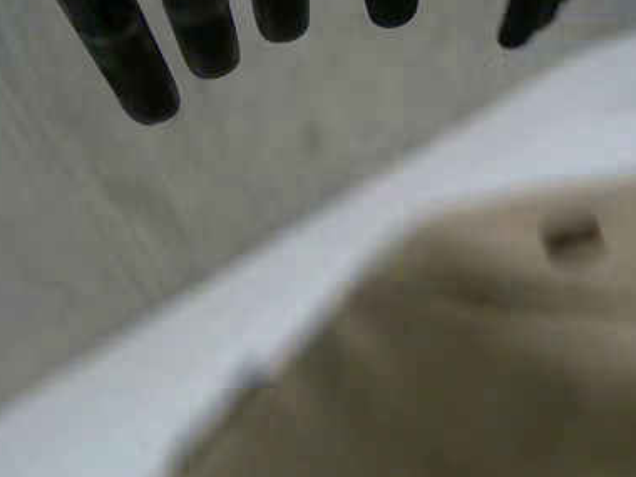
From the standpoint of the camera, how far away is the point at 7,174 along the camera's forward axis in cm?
57.7

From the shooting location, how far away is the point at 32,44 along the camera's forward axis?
579 mm

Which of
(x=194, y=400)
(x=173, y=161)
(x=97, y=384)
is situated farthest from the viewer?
(x=173, y=161)

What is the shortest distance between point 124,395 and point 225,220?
0.230m

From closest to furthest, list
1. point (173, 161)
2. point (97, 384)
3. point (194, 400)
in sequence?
point (194, 400) < point (97, 384) < point (173, 161)

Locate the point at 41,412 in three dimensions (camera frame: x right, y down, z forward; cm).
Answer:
(-21.1, 13.5, 53.1)

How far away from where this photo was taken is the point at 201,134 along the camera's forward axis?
2.109 feet

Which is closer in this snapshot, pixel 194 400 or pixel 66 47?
pixel 194 400

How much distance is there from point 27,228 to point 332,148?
11.64 inches

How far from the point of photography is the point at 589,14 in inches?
33.55

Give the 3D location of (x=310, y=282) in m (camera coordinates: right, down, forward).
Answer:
(-0.004, 0.033, 0.496)

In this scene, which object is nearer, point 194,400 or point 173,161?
point 194,400

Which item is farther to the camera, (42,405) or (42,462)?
(42,405)

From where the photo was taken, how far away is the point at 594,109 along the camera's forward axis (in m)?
0.563

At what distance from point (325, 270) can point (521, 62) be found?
0.461 metres

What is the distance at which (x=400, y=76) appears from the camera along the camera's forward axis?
0.732m

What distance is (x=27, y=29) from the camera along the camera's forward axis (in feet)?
1.895

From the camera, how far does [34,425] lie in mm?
509

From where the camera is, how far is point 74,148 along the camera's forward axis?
1.962 ft

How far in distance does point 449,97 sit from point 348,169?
0.519 feet

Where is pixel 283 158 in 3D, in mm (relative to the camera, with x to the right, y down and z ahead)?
(-33, -81, 680)

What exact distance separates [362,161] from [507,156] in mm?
200

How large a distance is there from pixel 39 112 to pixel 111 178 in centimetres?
7.6
